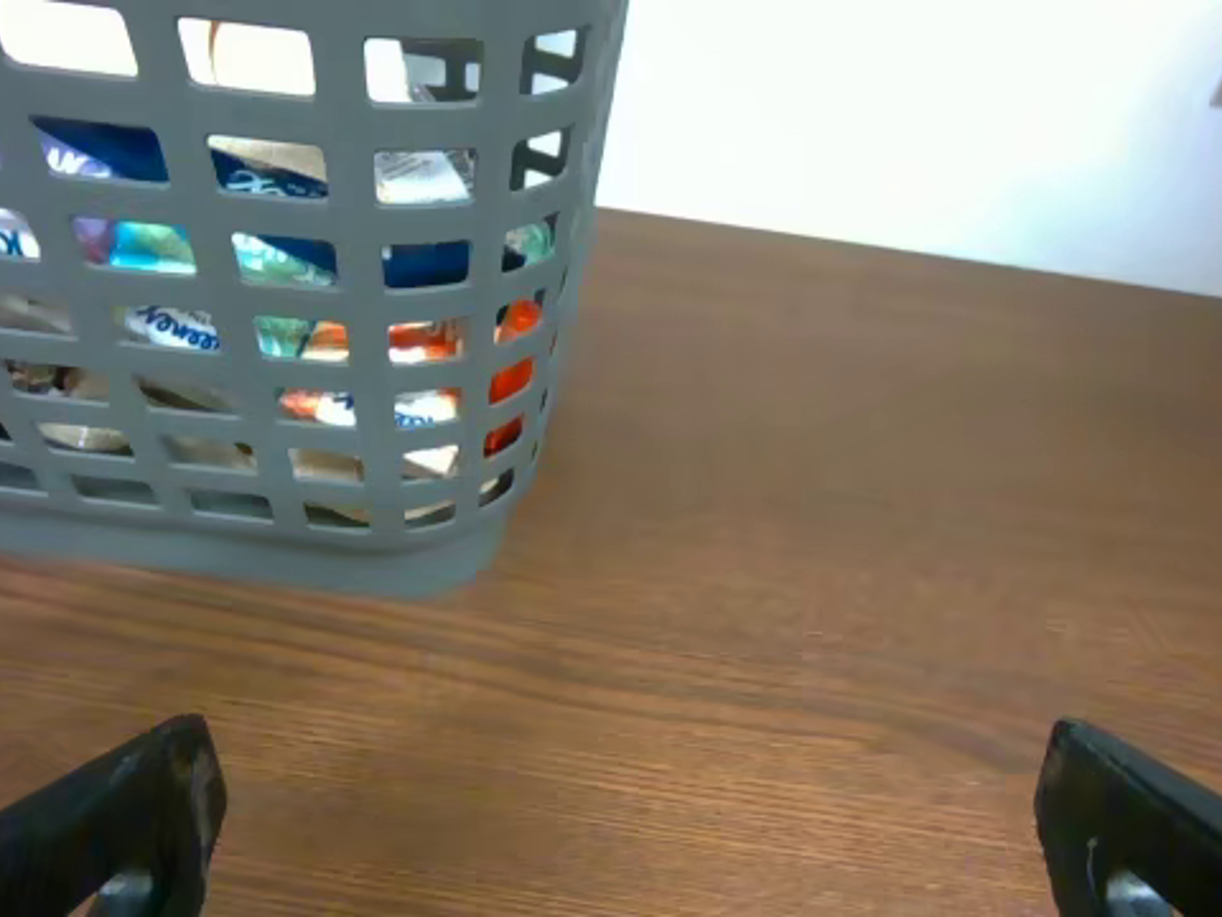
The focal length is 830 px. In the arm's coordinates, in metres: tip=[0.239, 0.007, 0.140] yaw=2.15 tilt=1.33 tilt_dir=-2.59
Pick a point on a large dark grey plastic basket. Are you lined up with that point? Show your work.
Large dark grey plastic basket: at (393, 559)
Spot straight below the gripper: below the image
Error right in the image: about -0.072 m
Error up in the image: about 0.150 m
Image right, in the arm's axes = (cos(yaw), sin(yaw)) = (cos(2.15), sin(2.15)) = (-0.547, 0.837)
Image up, in the arm's axes = (-sin(yaw), cos(yaw)) = (-0.837, -0.547)
Move = error right * image right + error up * image up = -0.072 * (-0.547, 0.837) + 0.150 * (-0.837, -0.547) = (-0.086, -0.142) m
Target = tip + move = (0.239, 0.007) + (-0.086, -0.142) = (0.153, -0.135) m
Length of the move = sqrt((-0.086)^2 + (-0.142)^2) = 0.166 m
Lined up (within 0.02 m)? 0.166 >= 0.02, so no
